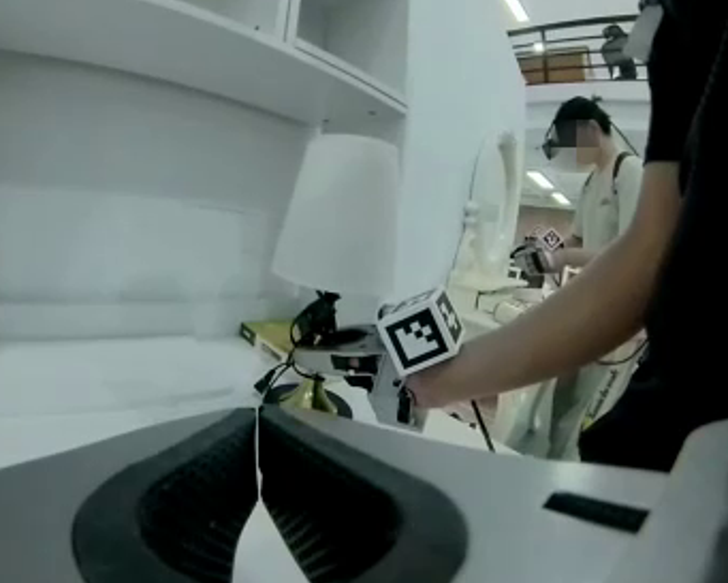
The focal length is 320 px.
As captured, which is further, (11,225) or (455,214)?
(455,214)

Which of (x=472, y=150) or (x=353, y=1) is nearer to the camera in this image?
(x=353, y=1)

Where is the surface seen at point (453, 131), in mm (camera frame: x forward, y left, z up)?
(1193, -370, 600)

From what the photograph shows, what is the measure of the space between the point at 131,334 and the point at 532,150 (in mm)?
4397

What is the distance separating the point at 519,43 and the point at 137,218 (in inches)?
167.84

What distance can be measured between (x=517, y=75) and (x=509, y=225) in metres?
0.902

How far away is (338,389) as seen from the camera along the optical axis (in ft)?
1.878

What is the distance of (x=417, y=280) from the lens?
125.5 centimetres

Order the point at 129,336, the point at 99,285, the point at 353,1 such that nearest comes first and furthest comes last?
the point at 99,285 < the point at 129,336 < the point at 353,1

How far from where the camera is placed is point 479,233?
1.602m

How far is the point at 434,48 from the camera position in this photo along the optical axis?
962 millimetres

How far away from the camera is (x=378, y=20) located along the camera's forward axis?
0.555 metres

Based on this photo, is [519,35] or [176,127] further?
[519,35]

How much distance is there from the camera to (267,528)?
27.4cm

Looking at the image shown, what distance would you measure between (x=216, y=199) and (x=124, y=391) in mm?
400

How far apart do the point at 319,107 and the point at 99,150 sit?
423 millimetres

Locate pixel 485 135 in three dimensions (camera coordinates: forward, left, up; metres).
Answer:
(1.454, -0.601, 0.707)

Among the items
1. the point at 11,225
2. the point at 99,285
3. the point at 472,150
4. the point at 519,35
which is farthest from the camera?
the point at 519,35

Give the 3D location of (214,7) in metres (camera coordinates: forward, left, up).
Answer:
(0.430, 0.244, 0.543)

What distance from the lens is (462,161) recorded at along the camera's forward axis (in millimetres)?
1315

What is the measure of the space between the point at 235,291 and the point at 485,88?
1454 mm

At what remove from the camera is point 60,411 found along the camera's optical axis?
27.0cm

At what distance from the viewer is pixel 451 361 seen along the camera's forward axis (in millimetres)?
367
